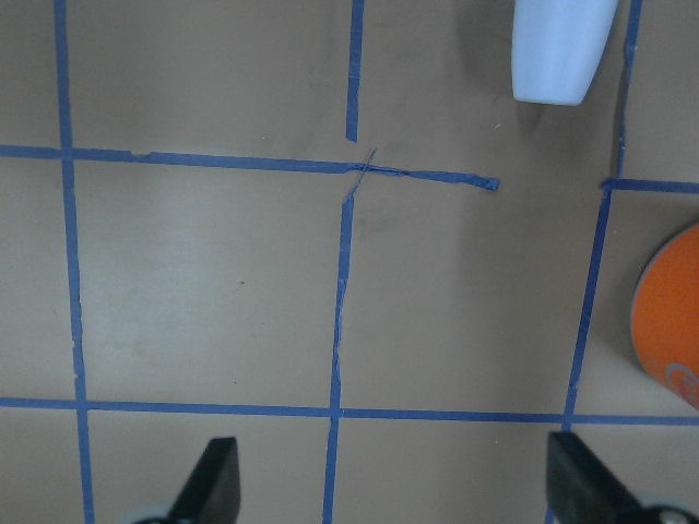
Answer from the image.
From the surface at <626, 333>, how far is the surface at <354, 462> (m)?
Approximately 0.302 m.

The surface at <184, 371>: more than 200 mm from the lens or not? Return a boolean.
true

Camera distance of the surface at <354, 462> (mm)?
It's roughly 521 mm from the lens.

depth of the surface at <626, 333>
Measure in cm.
Close to 50.3 cm.

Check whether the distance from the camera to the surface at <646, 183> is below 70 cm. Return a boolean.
true

